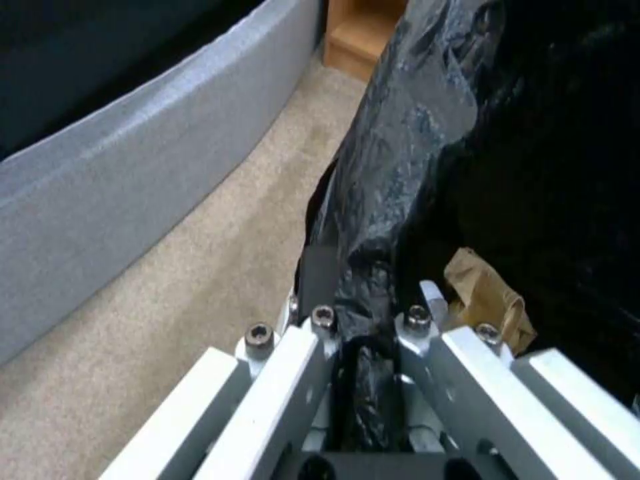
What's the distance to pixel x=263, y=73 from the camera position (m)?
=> 0.623 metres
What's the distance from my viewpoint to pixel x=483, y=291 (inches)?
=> 9.2 inches
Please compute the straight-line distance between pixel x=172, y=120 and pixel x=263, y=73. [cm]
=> 21.0 centimetres
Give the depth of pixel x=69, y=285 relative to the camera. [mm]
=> 447 millimetres
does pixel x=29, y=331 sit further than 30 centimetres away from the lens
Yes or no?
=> yes
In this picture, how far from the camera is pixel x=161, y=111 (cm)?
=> 45.8 centimetres
